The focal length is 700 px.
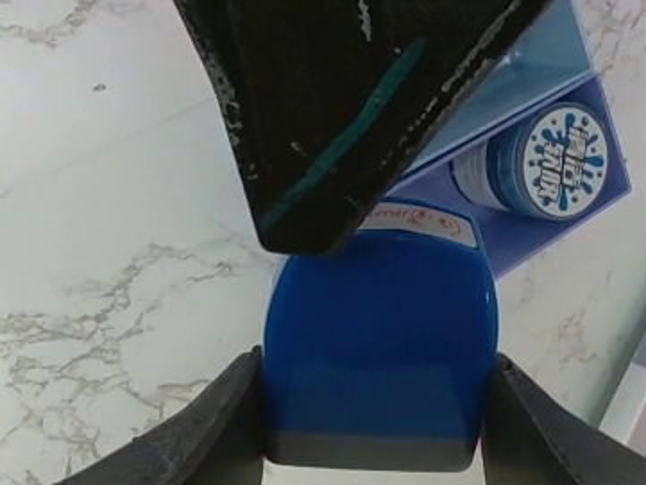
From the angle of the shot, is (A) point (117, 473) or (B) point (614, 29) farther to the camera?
(B) point (614, 29)

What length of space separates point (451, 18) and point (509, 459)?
0.068 metres

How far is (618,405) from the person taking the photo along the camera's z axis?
0.459 meters

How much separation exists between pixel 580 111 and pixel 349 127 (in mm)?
311

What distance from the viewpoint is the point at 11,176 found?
353 millimetres

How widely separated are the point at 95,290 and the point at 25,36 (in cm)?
12.7

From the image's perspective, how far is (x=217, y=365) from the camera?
0.396 meters

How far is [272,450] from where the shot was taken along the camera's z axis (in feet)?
0.443

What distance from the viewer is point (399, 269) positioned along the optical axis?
11.8 cm

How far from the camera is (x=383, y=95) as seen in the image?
0.090 meters

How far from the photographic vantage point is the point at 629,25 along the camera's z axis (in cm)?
46.6

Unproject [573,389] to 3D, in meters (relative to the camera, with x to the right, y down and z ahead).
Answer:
(0.179, 0.105, 0.484)

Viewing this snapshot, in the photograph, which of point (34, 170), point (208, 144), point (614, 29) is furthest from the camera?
point (614, 29)

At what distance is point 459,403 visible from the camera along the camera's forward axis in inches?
5.00

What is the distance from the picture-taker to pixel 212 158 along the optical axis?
15.09 inches

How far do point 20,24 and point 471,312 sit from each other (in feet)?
1.002

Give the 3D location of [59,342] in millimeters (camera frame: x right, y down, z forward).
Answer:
(-134, 52, 368)

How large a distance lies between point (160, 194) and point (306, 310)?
0.271m

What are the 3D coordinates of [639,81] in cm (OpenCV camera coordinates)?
(22.1, -11.2, 47.4)

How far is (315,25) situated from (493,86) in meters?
0.367

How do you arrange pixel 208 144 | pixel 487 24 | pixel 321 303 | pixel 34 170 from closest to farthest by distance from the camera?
1. pixel 487 24
2. pixel 321 303
3. pixel 34 170
4. pixel 208 144

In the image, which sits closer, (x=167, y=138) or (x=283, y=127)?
(x=283, y=127)

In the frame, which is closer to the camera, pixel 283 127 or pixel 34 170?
pixel 283 127
